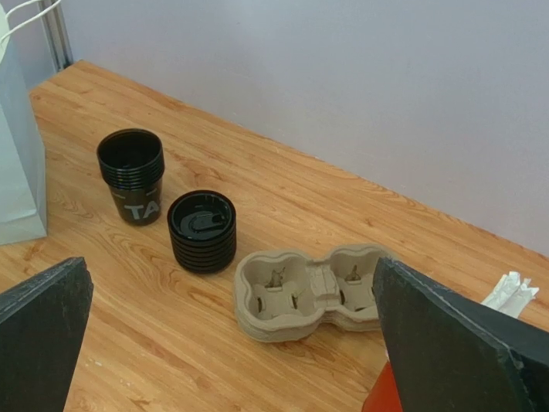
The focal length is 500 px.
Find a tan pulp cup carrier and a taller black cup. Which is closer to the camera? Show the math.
Tan pulp cup carrier: at (298, 292), depth ≈ 62.5 cm
Taller black cup: at (130, 149), depth ≈ 71.8 cm
Compare the depths: 62.5 < 71.8
Answer: tan pulp cup carrier
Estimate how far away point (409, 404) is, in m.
0.122
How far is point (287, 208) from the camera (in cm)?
79.2
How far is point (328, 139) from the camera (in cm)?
83.1
